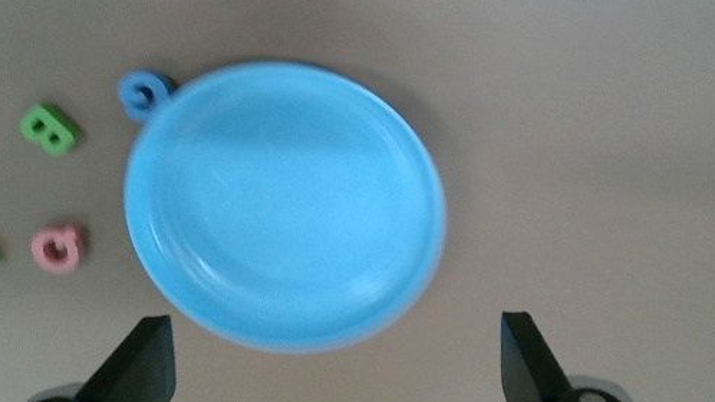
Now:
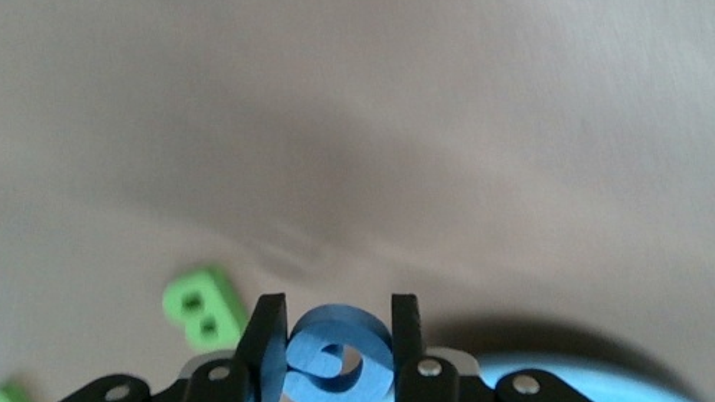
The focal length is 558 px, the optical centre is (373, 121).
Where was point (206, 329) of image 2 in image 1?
[52, 139]
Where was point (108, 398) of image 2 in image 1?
on the gripper
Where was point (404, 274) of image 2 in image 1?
[147, 64]
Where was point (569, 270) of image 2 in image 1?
[232, 25]
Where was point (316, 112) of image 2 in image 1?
out of view
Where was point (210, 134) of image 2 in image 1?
[5, 19]
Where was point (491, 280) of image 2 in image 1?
[195, 48]
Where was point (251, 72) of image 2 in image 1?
out of view
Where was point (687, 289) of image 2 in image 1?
[301, 12]
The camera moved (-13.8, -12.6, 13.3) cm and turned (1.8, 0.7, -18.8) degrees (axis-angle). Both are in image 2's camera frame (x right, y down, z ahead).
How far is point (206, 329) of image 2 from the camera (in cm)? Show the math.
Same point in image 1: (52, 139)
Lens distortion: small
Without the rotation = (52, 139) rotated by (-1.8, -0.7, 18.8) degrees = (52, 50)
Disparity in y = 50 - 329 = -279 px
Pixels from centre = 50 - 121 = -71 px
Depth = (focal length * move down - pixels from centre * move ahead) / disparity = (558 * (-12.6) - (-71) * 13.3) / (-279) = (-7030.8 - (-944.3)) / (-279) = -6086.5 / (-279) = 21.8 cm
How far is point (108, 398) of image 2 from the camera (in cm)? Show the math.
Same point in image 1: it moves with the camera, so can't triangulate
Depth ~ 10.5 cm
